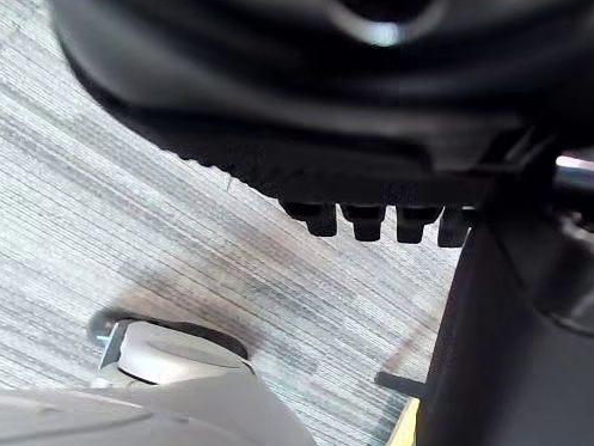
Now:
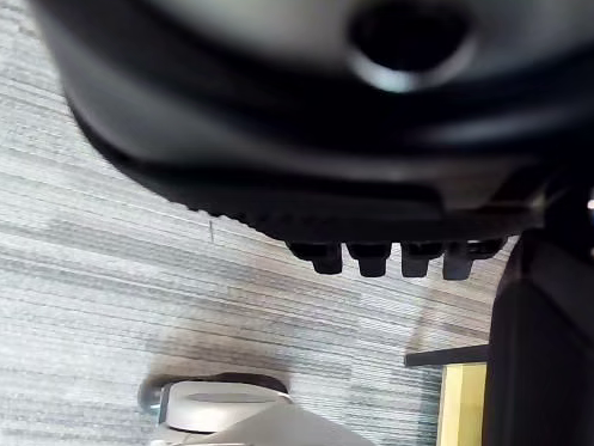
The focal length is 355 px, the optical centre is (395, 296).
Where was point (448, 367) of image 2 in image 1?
[415, 398]
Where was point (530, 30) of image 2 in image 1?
moved
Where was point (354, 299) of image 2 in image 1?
[347, 297]
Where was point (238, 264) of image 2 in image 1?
[244, 222]
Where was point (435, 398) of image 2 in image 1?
[392, 425]
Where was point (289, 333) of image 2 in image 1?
[269, 307]
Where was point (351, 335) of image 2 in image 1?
[331, 332]
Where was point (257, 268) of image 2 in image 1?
[262, 232]
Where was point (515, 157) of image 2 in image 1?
on the gripper
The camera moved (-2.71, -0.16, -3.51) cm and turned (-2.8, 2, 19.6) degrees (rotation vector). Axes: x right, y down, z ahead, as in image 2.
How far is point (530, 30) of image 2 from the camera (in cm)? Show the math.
In image 1: it moved, so can't triangulate
Estimated depth ≈ 3.9 cm
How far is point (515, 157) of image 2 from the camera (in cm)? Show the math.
In image 1: it moves with the camera, so can't triangulate
Estimated depth ≈ 5.1 cm
